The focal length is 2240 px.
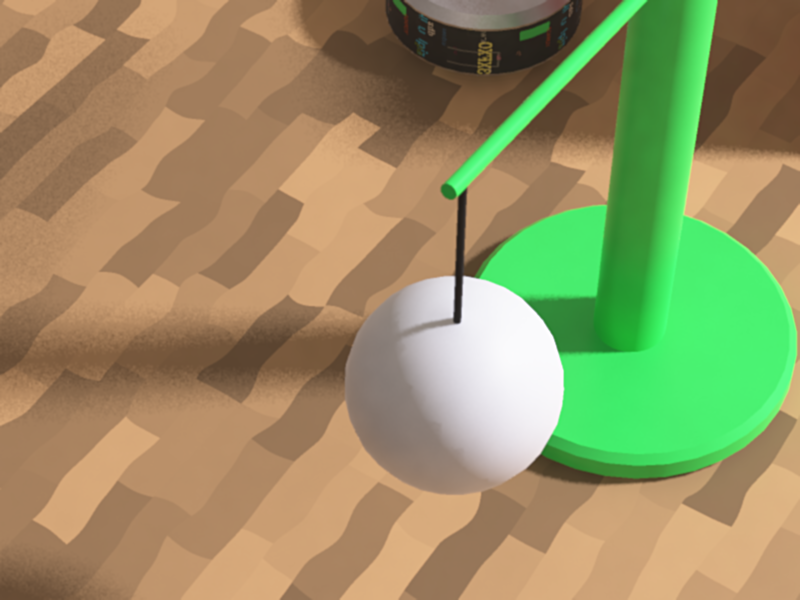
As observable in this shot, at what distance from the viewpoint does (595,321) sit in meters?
0.840

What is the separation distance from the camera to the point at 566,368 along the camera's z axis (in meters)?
0.831

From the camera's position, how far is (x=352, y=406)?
0.671 metres

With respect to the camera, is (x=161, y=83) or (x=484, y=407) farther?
(x=161, y=83)

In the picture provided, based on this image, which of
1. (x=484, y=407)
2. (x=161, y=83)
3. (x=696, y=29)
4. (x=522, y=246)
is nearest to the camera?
(x=484, y=407)

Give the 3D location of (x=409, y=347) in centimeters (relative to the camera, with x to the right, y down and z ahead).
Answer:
(0.3, 1.4, 65.4)

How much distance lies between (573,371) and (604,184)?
4.31 inches

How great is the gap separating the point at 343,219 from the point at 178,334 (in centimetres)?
8.6

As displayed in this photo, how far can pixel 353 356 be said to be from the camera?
2.206 feet

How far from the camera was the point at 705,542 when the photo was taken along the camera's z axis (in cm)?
79.9

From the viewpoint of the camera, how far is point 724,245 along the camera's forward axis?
2.855 feet

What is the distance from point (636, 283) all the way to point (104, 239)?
8.65 inches

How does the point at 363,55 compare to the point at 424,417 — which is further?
the point at 363,55

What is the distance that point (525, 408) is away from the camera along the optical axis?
0.657m

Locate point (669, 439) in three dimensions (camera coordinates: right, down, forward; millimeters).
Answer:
(98, 51, 811)

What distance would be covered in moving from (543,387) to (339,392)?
19.1 cm

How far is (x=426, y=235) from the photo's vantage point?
2.923 ft

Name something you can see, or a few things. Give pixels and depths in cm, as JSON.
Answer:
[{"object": "ball", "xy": [453, 386], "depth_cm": 64.9}]
